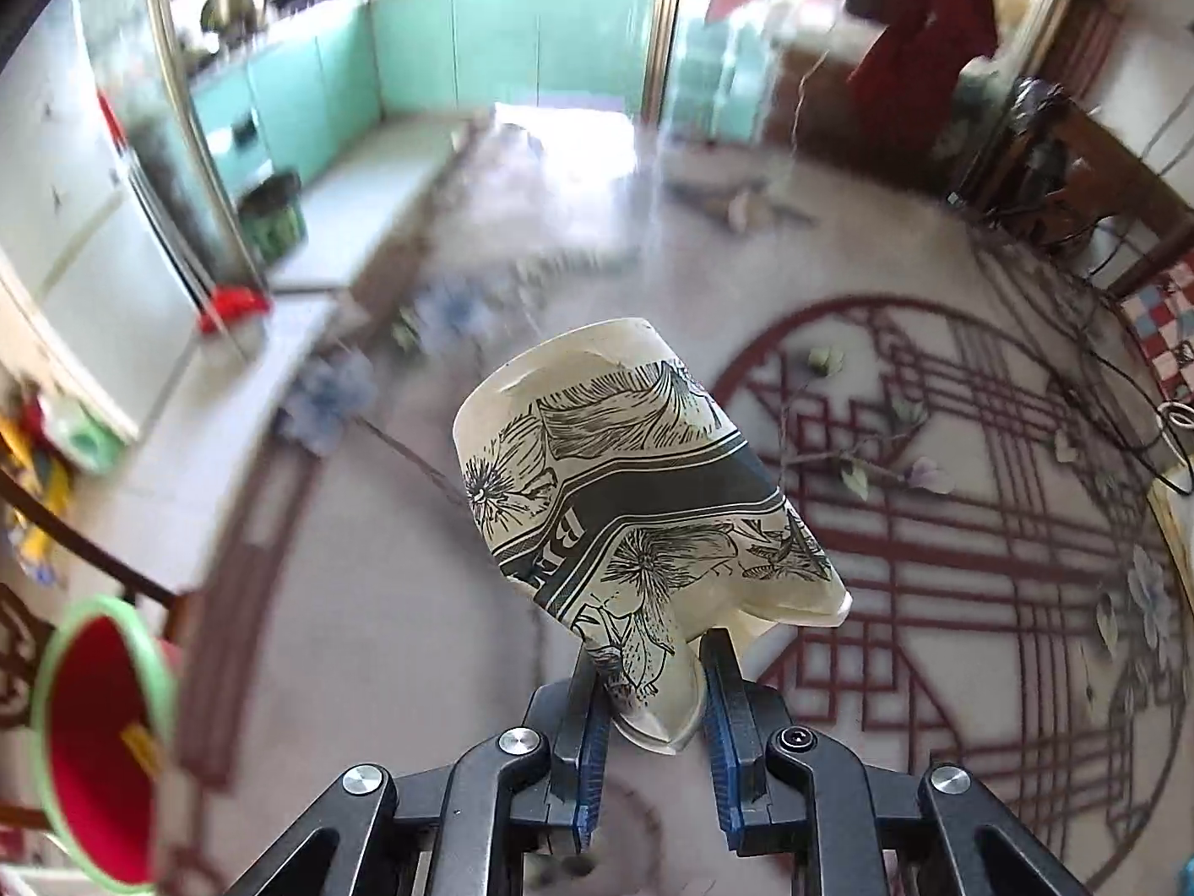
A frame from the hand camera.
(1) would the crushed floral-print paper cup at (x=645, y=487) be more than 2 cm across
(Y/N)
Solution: Y
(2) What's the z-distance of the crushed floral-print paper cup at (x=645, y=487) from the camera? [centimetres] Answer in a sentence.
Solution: In this image, the depth of the crushed floral-print paper cup at (x=645, y=487) is roughly 9.5 cm.
